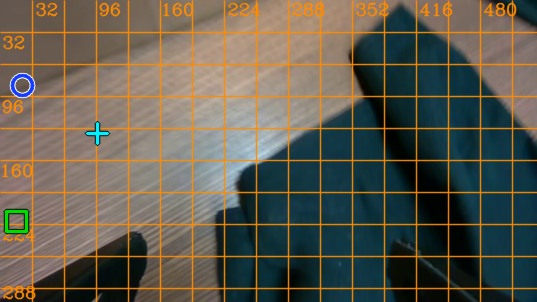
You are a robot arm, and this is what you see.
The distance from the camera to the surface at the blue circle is 211mm.
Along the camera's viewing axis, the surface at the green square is 192mm out.
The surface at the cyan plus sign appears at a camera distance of 216mm.
